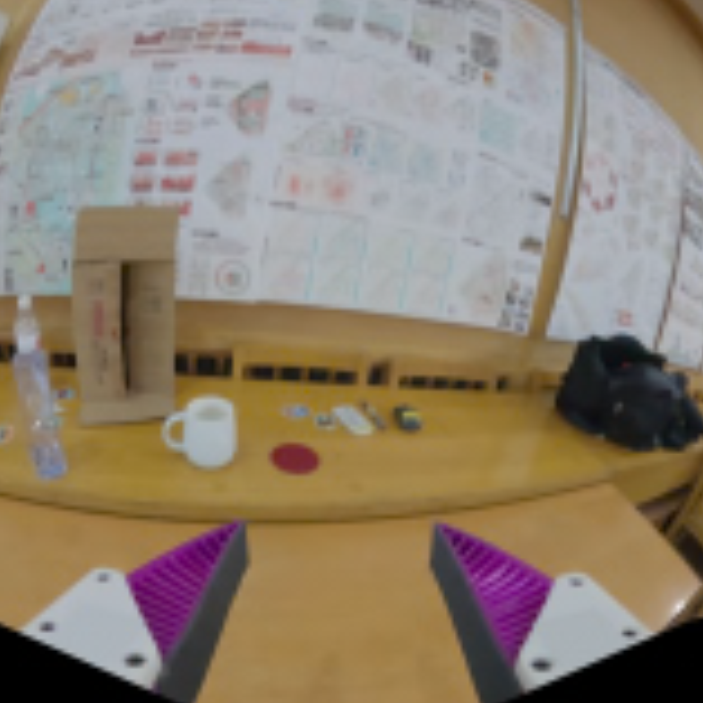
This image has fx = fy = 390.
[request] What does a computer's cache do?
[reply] It keeps recently or often used data close at hand so it can be reached faster.
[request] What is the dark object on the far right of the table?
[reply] It looks like a black bag or backpack.
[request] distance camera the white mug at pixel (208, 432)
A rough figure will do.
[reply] 23 inches from the camera.
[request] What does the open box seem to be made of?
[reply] It seems to be made of brown cardboard.
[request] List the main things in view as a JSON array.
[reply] ["plastic bottle", "cardboard box", "white mug", "red disc", "black bag", "wall posters", "wooden table", "gripper fingers"]
